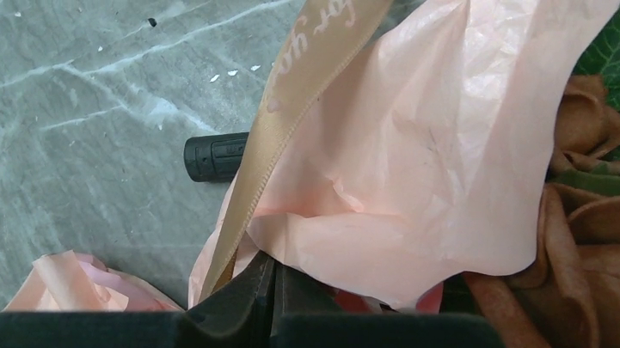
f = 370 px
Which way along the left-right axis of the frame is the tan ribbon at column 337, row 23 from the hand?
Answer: Right
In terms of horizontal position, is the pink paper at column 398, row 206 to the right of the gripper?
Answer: Yes
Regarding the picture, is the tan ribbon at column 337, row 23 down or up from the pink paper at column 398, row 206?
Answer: Up
